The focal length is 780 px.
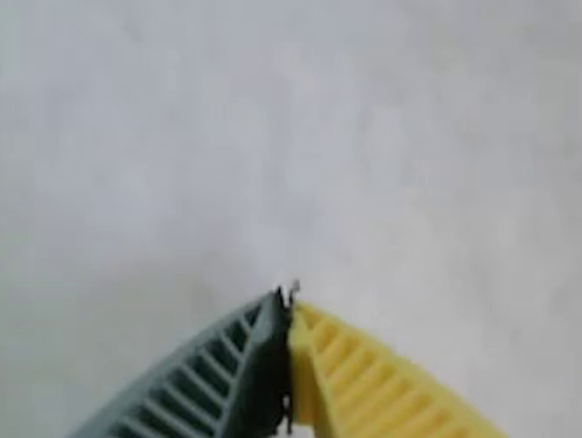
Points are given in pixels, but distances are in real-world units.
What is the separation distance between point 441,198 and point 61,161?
72 millimetres

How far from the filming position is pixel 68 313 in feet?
0.488

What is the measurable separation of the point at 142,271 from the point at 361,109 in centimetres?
5.1

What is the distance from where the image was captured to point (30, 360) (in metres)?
0.148

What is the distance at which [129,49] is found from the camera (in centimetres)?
15.4

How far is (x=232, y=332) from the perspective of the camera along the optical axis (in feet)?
0.388

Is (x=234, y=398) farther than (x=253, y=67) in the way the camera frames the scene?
No

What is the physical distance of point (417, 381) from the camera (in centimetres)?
10.6

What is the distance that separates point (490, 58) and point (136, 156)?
0.069 meters

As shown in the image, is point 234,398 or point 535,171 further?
point 535,171

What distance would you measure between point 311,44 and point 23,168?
0.196ft

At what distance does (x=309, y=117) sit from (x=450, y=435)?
7.0 centimetres

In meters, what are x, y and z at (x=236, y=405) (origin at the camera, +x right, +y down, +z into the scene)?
(-0.007, 0.024, 0.103)

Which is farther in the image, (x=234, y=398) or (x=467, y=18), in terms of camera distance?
(x=467, y=18)

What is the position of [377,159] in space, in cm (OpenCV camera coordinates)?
(1.6, -1.1, 14.5)

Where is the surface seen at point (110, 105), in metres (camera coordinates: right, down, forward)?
(-0.034, -0.022, 0.153)

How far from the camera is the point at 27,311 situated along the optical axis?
0.150 m

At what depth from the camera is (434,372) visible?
5.47 inches

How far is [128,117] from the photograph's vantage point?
0.152m

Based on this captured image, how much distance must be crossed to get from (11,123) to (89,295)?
1.47 inches

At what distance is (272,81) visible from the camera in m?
0.150
